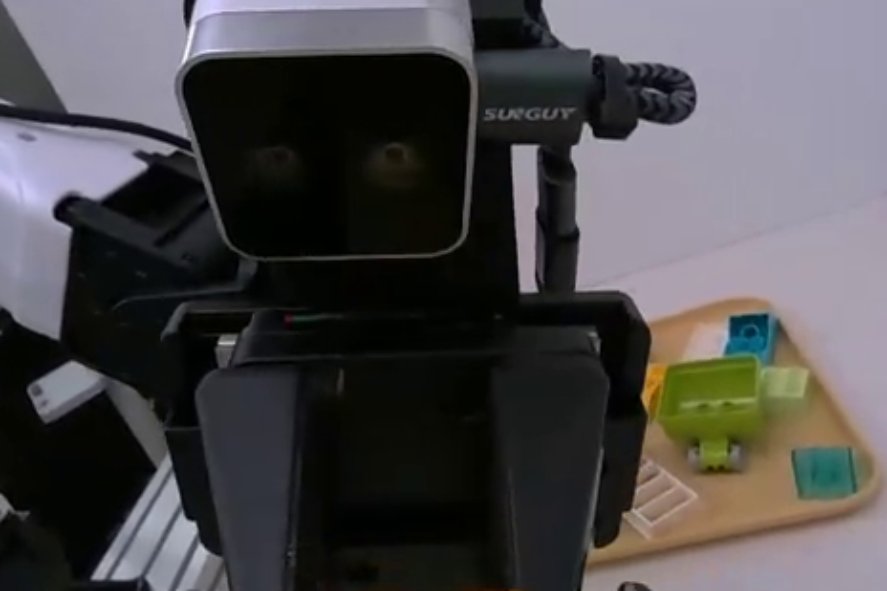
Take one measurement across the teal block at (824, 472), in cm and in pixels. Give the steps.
Actual size ≈ 3.1 cm
Edges: (824, 449), (826, 500)
Size in pixels = √((826 - 824)² + (500 - 449)²) = 51 px
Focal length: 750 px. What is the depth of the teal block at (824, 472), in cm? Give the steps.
Distance from the camera = focal length × actual size / size in pixels = 750 × 3.1 / 51 = 45.6 cm
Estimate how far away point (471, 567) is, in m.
0.15
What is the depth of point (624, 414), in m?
0.16
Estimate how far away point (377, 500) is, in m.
0.15
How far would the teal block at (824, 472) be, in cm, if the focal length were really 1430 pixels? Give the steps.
Distance from the camera = focal length × actual size / size in pixels = 1430 × 3.1 / 51 = 86.9 cm
